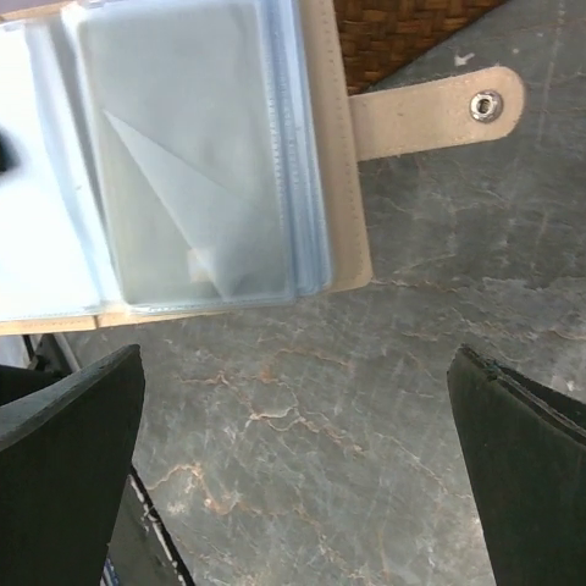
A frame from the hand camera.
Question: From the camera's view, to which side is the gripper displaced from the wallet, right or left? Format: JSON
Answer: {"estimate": "right"}

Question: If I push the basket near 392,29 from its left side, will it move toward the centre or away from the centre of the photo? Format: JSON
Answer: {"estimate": "away from the centre"}

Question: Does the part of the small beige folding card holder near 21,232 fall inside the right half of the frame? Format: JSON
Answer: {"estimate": "no"}

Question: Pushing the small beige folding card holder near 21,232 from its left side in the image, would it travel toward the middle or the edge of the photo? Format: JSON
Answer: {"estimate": "the middle"}

